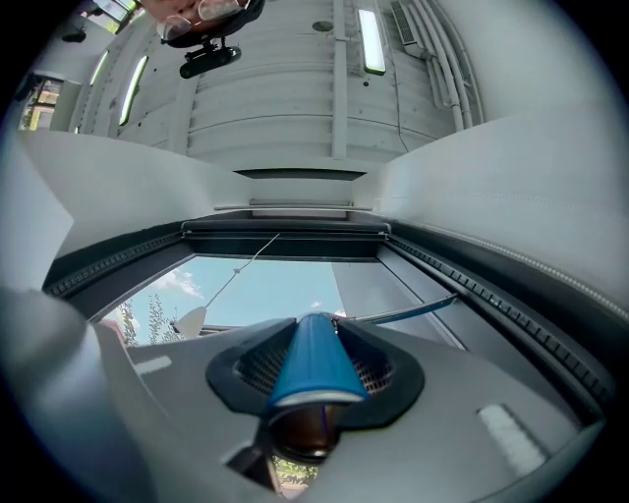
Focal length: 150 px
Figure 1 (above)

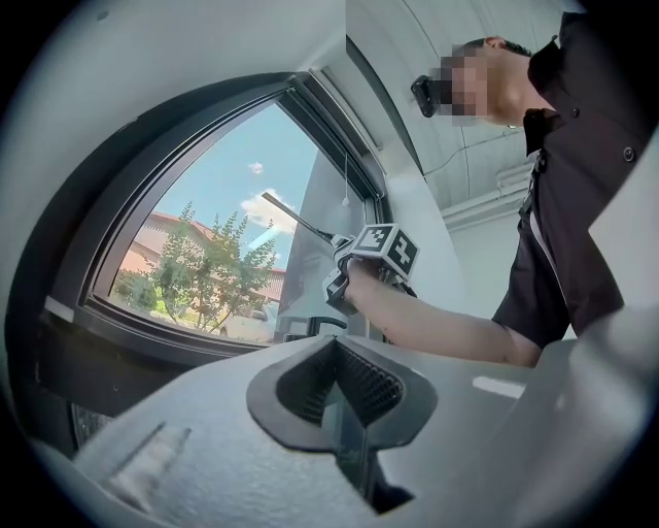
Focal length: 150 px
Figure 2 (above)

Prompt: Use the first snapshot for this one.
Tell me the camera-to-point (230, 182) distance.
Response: 73.7 centimetres.

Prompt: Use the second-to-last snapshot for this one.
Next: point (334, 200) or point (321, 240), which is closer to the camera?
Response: Point (321, 240) is closer.

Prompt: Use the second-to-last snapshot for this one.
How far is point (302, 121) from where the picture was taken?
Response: The depth is 118.9 centimetres.

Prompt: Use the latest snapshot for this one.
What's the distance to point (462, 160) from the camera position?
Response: Approximately 134.6 centimetres.

